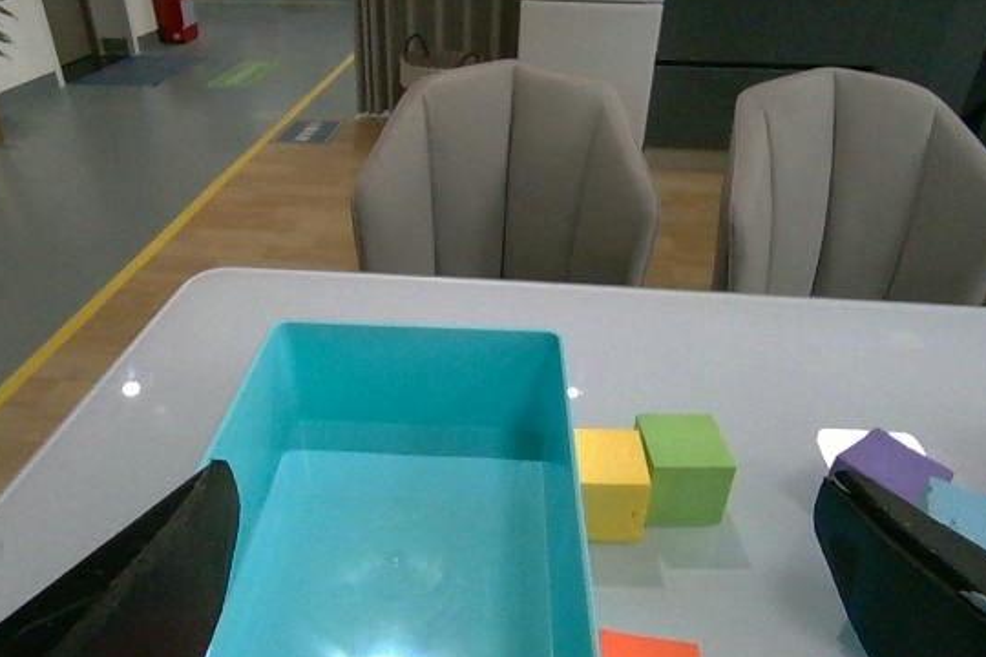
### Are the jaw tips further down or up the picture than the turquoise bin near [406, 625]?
Up

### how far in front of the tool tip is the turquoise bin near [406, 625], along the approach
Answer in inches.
9.6 inches

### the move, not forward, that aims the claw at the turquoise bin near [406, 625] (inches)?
Left: 1.6 inches, then down: 13.2 inches

